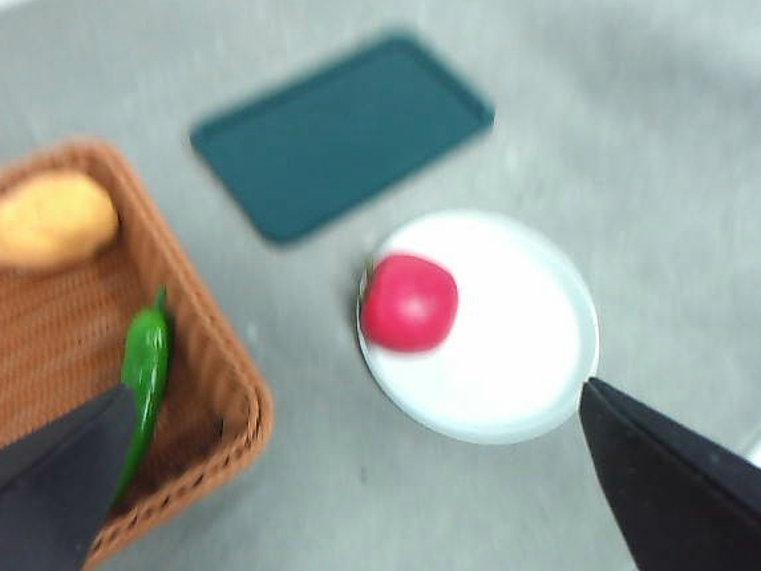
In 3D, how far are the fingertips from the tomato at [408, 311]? 29.9 cm
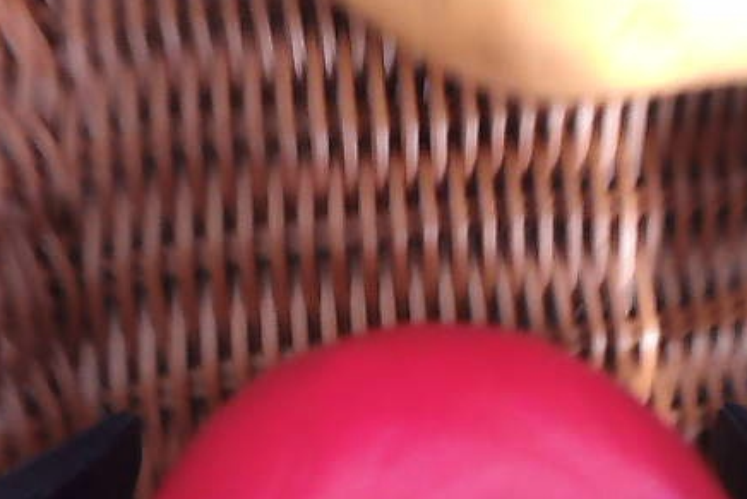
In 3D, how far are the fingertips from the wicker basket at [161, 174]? 6.6 cm
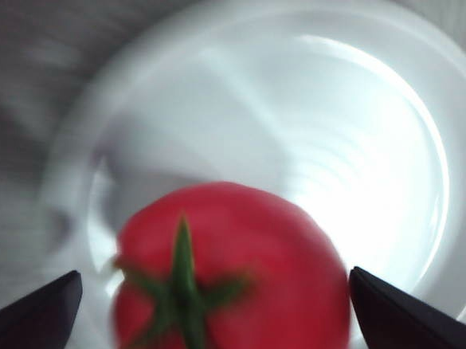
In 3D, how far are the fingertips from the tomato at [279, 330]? 3.0 cm
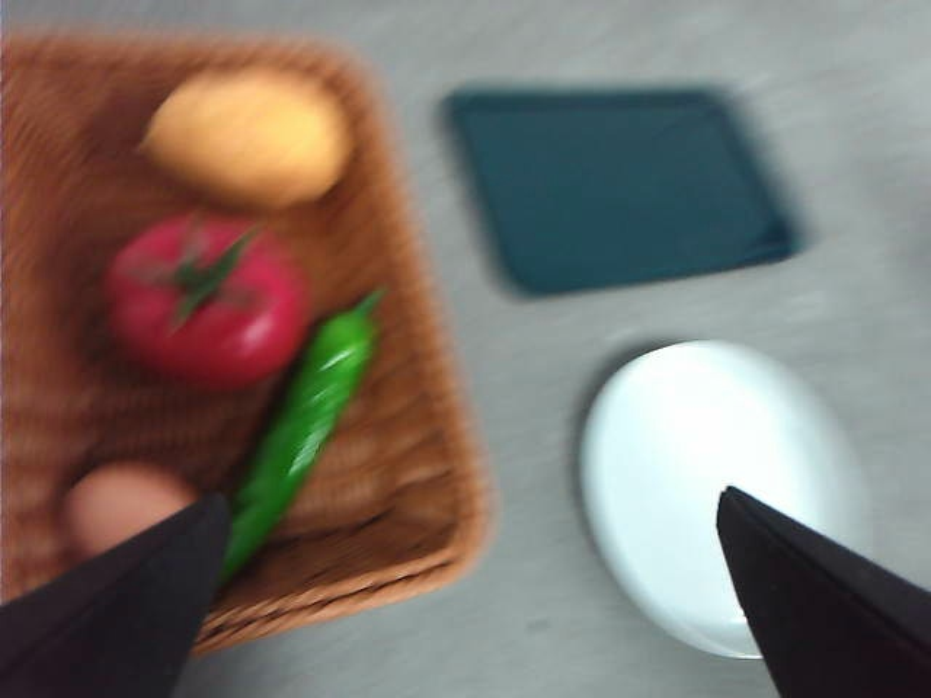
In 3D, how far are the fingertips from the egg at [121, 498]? 20.9 cm
